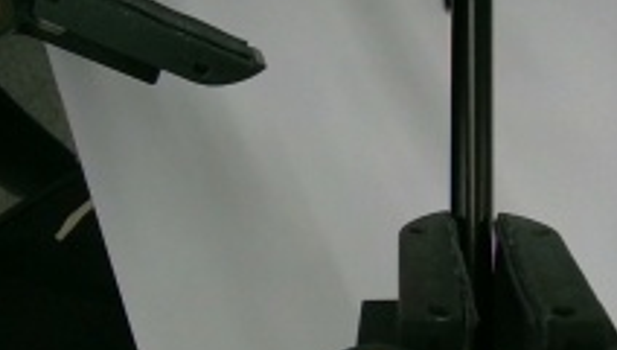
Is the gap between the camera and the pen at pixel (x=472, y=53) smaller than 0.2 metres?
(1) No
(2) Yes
2
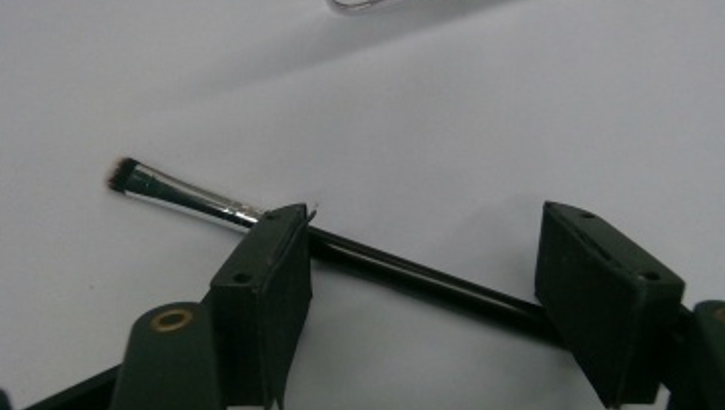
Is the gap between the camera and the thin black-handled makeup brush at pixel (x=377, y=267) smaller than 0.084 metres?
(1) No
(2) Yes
1
